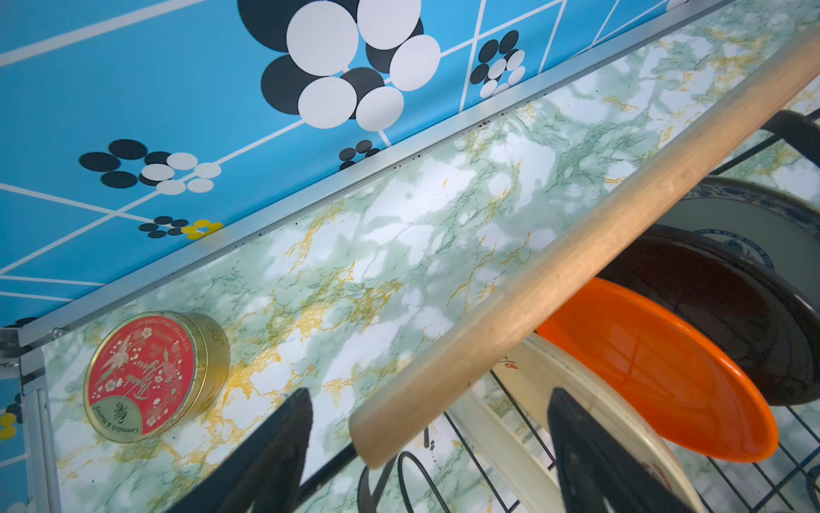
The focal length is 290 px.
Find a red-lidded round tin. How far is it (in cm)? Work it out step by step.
Location: (158, 367)
Edges: (128, 319), (179, 421)
Apparent span = sqrt((179 - 128)**2 + (421 - 319)**2) = 114 px
Actual span ~ 9.8 cm
Depth = focal length * actual span / apparent span = 290 * 9.8 / 114 = 24.9 cm
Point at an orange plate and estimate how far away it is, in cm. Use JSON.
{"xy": [704, 396], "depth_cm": 16.5}
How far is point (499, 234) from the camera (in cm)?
31.0
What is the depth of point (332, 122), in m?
0.292
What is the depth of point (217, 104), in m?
0.224
